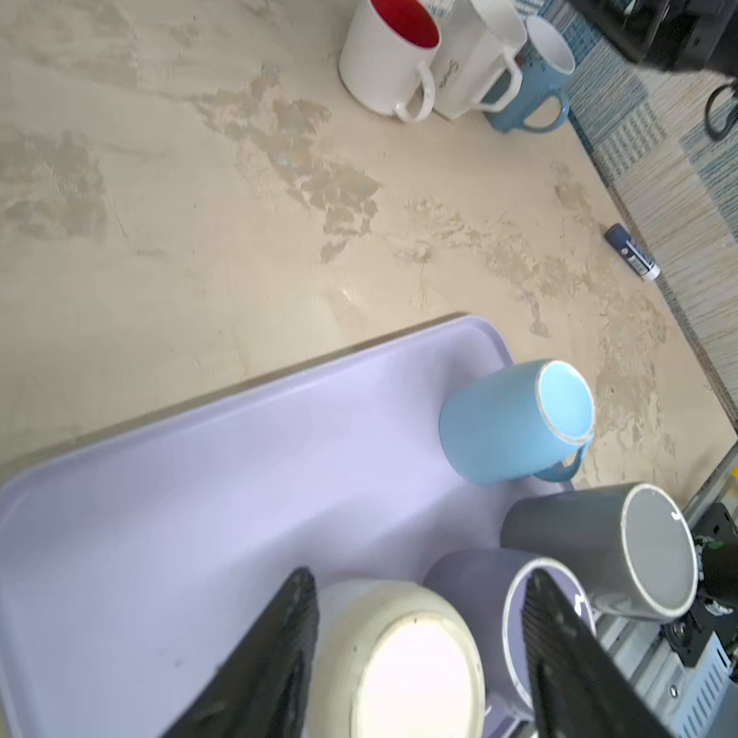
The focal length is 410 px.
- If a vertical crop line were drawn between the white mug seen at (393, 39) and the blue mug seen at (516, 421), which side, left or right, should you keep to retain the blue mug seen at (516, 421)?
= right
- Measuring horizontal pixel position from the image's left edge, is the white mug seen at (393, 39) farther from that edge than the blue mug seen at (516, 421)?
= no
- If the camera pans right, will the lilac tray seen at (134, 547) drift toward the middle of the frame?
= no
- Which half, top or bottom, does the lilac tray seen at (134, 547) occupy after the frame is given a three-quarter turn anticlockwise?
= top
